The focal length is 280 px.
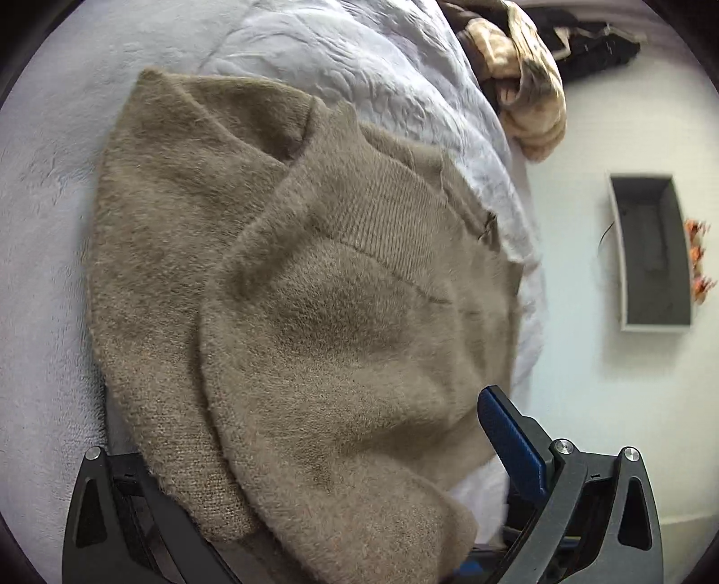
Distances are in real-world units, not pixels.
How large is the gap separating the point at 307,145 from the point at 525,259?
448 millimetres

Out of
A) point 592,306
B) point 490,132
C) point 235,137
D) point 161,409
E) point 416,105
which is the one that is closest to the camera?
point 161,409

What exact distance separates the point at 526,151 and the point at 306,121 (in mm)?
673

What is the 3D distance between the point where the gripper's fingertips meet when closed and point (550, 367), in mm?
1227

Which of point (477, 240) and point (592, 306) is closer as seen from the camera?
point (477, 240)

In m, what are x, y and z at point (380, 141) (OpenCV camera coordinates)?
(0.012, -0.106, 0.156)

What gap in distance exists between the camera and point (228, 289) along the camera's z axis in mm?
96

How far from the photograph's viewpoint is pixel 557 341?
0.996m

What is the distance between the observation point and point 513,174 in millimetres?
448

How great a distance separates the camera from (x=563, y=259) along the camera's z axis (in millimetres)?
1002

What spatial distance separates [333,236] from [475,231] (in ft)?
0.640

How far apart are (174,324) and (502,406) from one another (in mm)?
121

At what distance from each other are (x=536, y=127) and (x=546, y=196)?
0.913 metres

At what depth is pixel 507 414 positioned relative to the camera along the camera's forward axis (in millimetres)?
81

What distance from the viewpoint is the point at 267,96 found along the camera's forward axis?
0.346 ft

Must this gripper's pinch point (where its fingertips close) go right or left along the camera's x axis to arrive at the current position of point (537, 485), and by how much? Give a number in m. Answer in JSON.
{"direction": "right", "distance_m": 0.048}

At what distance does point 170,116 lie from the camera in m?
0.071

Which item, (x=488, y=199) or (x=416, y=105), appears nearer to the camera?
(x=416, y=105)

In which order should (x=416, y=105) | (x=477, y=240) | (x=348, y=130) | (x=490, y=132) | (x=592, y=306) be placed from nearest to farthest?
(x=348, y=130) < (x=416, y=105) < (x=477, y=240) < (x=490, y=132) < (x=592, y=306)

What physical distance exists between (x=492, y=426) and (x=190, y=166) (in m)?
0.152

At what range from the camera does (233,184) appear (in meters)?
0.100

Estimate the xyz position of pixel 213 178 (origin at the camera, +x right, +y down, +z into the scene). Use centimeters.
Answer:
(-6.0, -5.2, 9.2)

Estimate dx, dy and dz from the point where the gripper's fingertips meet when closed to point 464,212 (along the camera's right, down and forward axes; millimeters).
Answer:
(100, -125, 114)

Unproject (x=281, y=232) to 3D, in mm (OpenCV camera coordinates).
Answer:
(-32, -29, 105)

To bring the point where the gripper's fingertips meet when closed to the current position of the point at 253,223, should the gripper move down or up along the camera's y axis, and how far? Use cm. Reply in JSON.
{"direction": "up", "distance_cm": 6.8}

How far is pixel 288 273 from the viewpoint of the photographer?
0.110 m

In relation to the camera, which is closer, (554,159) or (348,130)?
(348,130)
